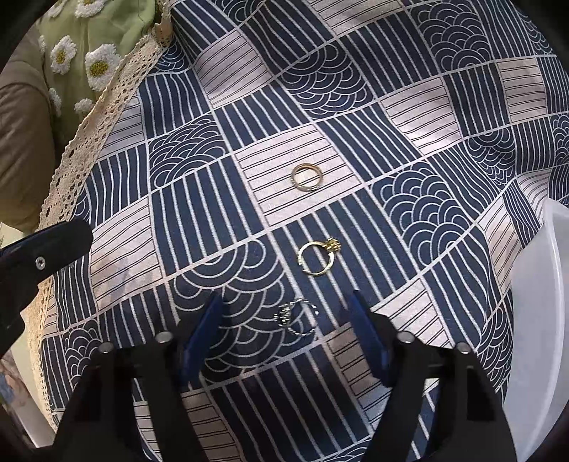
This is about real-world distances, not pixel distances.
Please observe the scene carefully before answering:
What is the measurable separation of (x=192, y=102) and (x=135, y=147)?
0.079 metres

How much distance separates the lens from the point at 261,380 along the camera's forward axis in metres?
0.105

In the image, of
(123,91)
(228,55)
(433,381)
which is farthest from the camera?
(228,55)

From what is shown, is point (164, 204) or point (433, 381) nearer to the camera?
point (433, 381)

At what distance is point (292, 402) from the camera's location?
99 mm

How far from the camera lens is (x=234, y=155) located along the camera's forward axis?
16.3 cm

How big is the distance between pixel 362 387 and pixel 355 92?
0.241 m

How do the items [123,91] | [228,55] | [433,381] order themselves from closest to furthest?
[433,381], [123,91], [228,55]

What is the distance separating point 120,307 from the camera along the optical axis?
4.71 inches

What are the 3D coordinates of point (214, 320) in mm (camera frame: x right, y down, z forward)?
(-34, 42, 100)

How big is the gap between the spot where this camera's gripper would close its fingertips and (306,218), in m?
0.052

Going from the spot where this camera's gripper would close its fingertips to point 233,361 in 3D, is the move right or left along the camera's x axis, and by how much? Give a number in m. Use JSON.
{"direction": "left", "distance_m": 0.029}

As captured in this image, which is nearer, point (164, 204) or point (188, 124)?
point (164, 204)

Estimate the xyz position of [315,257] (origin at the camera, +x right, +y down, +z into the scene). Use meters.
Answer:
(0.020, 0.013, 0.130)

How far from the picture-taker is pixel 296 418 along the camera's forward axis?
9.5 centimetres

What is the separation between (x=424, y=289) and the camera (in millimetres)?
118

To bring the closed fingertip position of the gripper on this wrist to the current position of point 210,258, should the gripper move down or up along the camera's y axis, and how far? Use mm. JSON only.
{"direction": "up", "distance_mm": 22}

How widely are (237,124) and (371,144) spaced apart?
11.9 centimetres

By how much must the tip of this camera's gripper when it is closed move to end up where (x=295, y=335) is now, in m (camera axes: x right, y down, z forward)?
(0.006, 0.019, -0.015)

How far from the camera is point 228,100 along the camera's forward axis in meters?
0.193

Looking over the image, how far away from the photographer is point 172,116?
0.601ft

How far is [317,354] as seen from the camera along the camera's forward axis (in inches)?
4.31

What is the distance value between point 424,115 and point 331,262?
17.9 centimetres

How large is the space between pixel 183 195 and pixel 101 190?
0.351ft

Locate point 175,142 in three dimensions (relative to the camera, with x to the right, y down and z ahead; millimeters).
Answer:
(-102, -90, 177)

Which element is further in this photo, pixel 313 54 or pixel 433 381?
pixel 313 54

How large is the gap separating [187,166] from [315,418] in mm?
202
